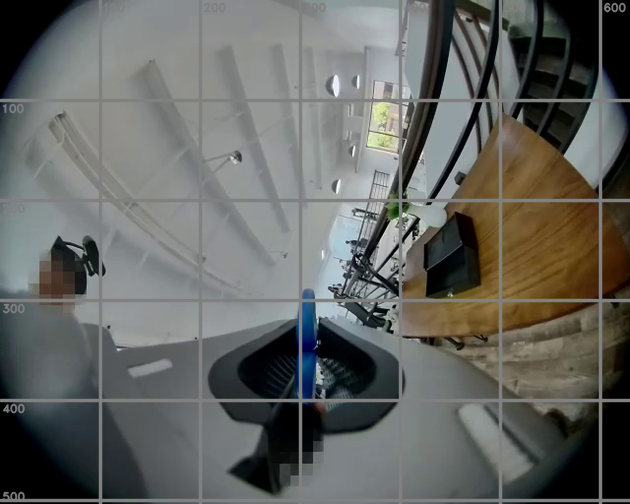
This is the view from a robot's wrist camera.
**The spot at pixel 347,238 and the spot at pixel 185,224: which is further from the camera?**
spot at pixel 347,238

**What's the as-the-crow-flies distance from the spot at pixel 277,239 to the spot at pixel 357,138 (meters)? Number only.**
5.90

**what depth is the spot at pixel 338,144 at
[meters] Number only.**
6.33

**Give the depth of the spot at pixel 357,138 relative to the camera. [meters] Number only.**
5.79

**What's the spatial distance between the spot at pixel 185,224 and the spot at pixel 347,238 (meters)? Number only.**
6.11

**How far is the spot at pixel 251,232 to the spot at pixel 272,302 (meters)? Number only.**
3.07

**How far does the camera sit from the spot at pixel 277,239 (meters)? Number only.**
5.69

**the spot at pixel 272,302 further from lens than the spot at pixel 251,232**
Yes

